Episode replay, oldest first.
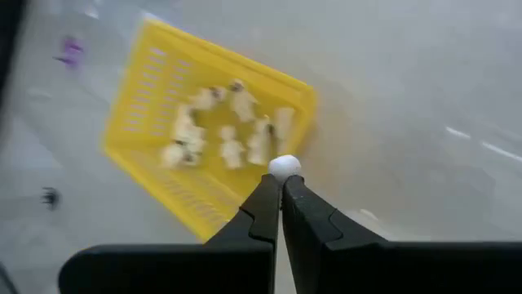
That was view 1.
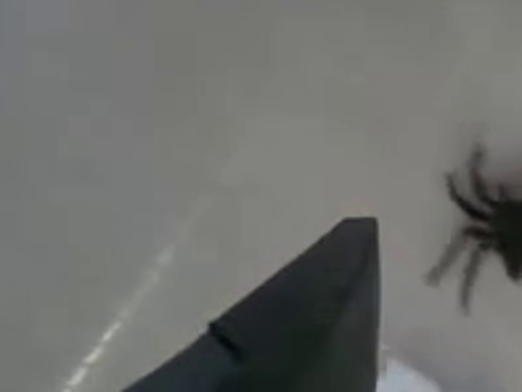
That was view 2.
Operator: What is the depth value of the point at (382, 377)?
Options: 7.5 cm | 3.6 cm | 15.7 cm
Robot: 15.7 cm
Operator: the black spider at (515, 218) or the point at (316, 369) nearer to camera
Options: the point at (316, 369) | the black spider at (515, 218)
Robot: the point at (316, 369)
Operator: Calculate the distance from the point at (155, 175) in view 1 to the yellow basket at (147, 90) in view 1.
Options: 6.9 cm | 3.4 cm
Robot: 6.9 cm
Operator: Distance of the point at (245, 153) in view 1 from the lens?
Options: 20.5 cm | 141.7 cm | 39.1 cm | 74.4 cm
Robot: 20.5 cm
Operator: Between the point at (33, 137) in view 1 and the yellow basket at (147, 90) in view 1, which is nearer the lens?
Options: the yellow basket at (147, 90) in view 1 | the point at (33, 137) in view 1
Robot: the yellow basket at (147, 90) in view 1
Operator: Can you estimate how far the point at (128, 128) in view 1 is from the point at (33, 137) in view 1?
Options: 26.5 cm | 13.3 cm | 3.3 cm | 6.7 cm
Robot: 26.5 cm
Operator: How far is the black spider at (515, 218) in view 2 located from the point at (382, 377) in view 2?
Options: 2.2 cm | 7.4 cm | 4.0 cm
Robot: 4.0 cm
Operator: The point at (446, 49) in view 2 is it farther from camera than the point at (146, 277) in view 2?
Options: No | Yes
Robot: No
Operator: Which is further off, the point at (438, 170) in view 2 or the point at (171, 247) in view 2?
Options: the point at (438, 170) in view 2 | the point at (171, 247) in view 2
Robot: the point at (171, 247) in view 2
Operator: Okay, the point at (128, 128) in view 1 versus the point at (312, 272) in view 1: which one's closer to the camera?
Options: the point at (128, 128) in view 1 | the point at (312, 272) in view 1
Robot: the point at (312, 272) in view 1
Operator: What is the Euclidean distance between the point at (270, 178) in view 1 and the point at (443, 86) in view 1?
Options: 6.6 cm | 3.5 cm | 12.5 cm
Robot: 12.5 cm
